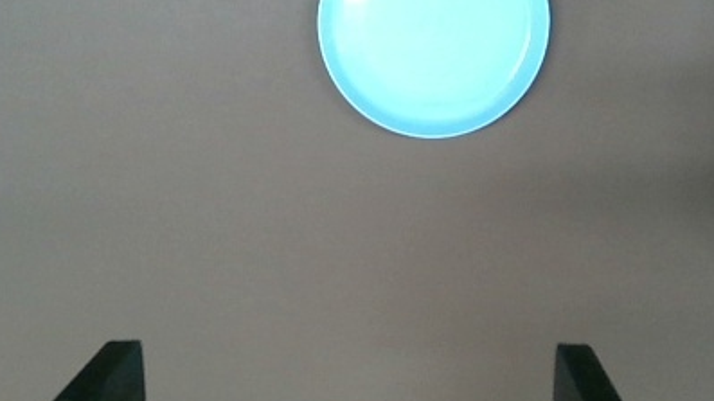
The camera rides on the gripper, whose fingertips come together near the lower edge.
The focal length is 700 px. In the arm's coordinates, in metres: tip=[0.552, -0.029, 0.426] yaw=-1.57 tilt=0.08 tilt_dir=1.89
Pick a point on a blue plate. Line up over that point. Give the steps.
Blue plate: pixel (432, 4)
Going straight down, the gripper lands at: (420, 137)
Gap right in the image ~ 0.011 m
Gap up in the image ~ 0.108 m
Image right, in the arm's axes = (cos(yaw), sin(yaw)) = (cos(-1.57), sin(-1.57)) = (0.001, -1.000)
Image up, in the arm's axes = (-sin(yaw), cos(yaw)) = (1.000, 0.001)
Move = gap right * image right + gap up * image up = 0.011 * (0.001, -1.000) + 0.108 * (1.000, 0.001) = (0.108, -0.011) m
Target = tip + move = (0.552, -0.029) + (0.108, -0.011) = (0.660, -0.040) m
Distance to move = sqrt(0.108**2 + (-0.011)**2) = 0.109 m
Lined up before the move (within 0.02 m)? 0.109 >= 0.02, so no
